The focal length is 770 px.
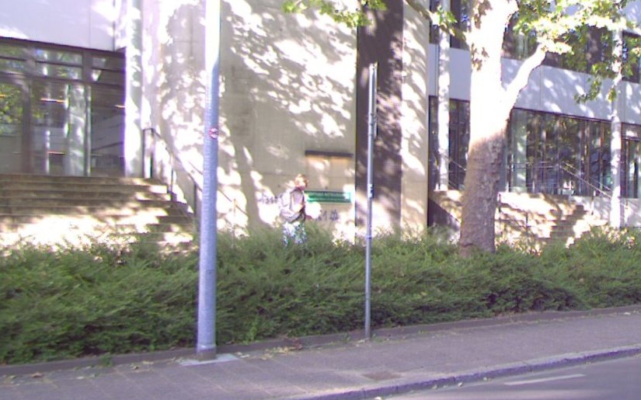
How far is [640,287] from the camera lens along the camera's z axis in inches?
476

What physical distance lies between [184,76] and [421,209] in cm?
653

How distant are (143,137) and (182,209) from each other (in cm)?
201

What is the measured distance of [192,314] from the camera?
8784 mm

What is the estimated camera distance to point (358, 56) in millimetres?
18891

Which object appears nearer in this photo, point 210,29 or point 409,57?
point 210,29

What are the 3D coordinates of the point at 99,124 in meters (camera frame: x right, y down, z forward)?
(-5.94, -2.00, 23.07)

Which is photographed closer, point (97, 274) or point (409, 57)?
point (97, 274)

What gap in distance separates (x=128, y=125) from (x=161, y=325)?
31.2 feet

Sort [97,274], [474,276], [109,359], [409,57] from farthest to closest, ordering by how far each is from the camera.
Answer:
1. [409,57]
2. [474,276]
3. [97,274]
4. [109,359]

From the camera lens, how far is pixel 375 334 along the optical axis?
938 cm

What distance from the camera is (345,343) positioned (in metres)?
9.01

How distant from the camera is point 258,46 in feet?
57.9

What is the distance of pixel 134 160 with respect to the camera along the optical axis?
17361 mm

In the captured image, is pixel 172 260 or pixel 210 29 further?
pixel 172 260

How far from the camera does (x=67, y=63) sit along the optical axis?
2094 cm

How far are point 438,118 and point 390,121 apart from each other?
8.09 ft

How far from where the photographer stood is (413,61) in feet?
64.5

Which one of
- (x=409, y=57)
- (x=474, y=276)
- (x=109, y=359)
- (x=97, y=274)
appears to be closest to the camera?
(x=109, y=359)

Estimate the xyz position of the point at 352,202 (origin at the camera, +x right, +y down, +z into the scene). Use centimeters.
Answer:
(80, 6, 1871)

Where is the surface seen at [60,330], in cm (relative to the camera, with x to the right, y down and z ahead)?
(-240, 120, 794)

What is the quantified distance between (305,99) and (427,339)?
32.6 feet

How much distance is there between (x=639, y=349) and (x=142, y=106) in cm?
1309
